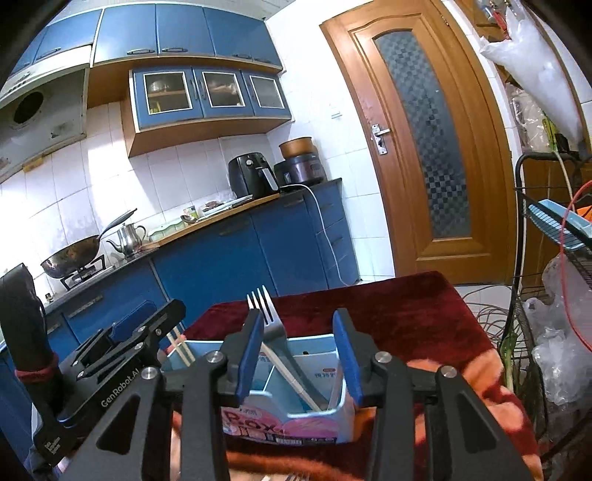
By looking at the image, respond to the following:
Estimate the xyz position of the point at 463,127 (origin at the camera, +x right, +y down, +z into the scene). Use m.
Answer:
(0.878, -0.683, 0.800)

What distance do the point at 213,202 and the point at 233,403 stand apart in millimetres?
1145

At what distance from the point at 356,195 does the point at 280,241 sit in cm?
68.0

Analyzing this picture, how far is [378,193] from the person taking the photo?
1334 millimetres

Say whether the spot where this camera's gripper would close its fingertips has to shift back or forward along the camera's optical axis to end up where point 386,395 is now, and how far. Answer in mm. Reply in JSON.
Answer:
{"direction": "back", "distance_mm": 71}

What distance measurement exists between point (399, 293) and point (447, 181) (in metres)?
1.00

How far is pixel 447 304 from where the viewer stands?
300mm

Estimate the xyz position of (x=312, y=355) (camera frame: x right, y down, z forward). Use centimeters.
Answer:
(1.4, 9.1, 19.6)

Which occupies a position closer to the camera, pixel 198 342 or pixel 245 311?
pixel 198 342

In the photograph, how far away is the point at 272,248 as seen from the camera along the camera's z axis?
3.431 feet

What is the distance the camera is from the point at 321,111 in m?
1.30

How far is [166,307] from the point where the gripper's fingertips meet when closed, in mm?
106

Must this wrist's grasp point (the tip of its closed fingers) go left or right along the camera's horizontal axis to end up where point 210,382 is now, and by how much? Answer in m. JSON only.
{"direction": "left", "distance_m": 0.030}

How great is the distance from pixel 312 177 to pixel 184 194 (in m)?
0.79

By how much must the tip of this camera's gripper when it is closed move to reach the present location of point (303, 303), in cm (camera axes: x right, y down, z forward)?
(1.4, 5.7, 32.7)

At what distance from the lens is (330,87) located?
1.17 m

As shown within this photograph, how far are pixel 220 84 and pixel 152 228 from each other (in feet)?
3.04

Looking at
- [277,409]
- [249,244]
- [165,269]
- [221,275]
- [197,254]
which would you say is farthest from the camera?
[249,244]

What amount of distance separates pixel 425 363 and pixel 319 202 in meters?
1.18

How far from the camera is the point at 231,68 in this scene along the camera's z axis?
1021 millimetres

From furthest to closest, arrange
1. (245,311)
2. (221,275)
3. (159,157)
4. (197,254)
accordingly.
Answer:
1. (159,157)
2. (221,275)
3. (197,254)
4. (245,311)

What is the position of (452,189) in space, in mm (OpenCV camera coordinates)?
(856, -370, 992)

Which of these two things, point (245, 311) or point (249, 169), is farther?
point (249, 169)

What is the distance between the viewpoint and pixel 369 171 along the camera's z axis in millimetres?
1307

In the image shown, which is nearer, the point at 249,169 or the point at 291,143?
the point at 249,169

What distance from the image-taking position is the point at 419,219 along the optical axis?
1.17 meters

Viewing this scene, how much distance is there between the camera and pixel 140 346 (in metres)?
0.10
